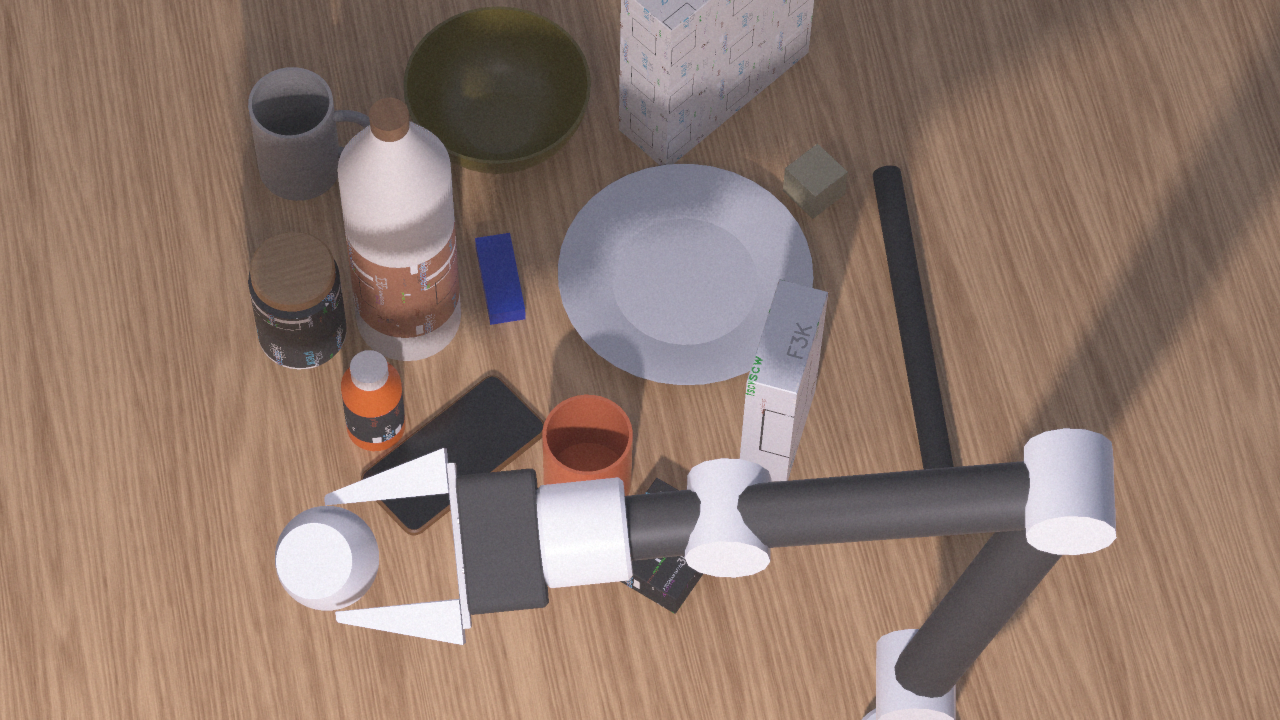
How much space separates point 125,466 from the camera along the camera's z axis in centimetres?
265.6

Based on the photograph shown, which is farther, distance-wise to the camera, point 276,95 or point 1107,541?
point 276,95

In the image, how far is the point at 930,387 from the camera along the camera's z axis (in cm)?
267.3

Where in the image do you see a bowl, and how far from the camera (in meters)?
[498,88], 2.831 meters

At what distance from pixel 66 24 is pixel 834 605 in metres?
0.86

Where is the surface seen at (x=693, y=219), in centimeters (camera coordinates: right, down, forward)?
(4.6, -12.0, 277.1)

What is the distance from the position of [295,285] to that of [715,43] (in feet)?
1.33

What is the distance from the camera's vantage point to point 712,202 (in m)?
2.77

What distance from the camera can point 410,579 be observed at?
2.61 meters

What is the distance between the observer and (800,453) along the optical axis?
2.67 metres

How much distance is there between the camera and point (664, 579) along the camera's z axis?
2582 millimetres

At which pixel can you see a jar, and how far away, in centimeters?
[297,300], 260.4 centimeters

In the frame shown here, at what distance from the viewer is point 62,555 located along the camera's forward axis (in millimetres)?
2617

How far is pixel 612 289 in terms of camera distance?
2737 millimetres

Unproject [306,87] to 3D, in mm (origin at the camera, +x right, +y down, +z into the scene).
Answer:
(-282, -231, 2744)

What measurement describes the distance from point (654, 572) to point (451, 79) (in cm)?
50.7

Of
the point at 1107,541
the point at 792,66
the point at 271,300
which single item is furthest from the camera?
the point at 792,66

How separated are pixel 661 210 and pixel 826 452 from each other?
0.26 m

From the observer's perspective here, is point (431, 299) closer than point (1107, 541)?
No
